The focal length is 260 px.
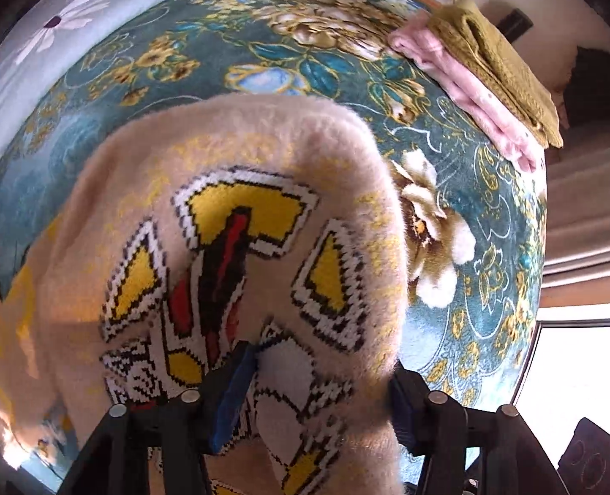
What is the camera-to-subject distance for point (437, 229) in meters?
0.228

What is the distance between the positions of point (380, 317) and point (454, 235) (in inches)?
7.57

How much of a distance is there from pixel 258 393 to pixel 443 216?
9.06 inches

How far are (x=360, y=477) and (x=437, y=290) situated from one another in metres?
0.186

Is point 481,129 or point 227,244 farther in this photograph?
point 481,129

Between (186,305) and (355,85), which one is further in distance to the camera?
(355,85)

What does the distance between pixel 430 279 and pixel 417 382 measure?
6.10 inches

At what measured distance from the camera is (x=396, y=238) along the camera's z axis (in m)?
0.103

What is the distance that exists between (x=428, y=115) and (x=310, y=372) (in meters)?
0.308

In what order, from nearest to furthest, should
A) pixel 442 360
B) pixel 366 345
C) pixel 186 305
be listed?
pixel 366 345
pixel 186 305
pixel 442 360

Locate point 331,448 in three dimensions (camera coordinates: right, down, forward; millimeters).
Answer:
(10, 75, 76)

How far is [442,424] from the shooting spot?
0.054 meters

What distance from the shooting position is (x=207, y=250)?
0.430 feet

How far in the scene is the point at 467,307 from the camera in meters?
0.221

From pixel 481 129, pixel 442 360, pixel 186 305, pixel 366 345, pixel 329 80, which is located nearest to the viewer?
pixel 366 345

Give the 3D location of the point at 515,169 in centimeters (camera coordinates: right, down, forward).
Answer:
(33.4, -13.9, 30.2)

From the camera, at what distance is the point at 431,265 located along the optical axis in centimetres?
21.7

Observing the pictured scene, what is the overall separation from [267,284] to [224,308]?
0.107ft

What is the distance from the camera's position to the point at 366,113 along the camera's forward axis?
23.6 cm

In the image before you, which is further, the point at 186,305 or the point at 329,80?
the point at 329,80

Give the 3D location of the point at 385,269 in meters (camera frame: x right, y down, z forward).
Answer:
(0.031, 0.008, 0.097)

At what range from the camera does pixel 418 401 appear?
0.068m

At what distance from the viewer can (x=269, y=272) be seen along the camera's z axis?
0.404 ft
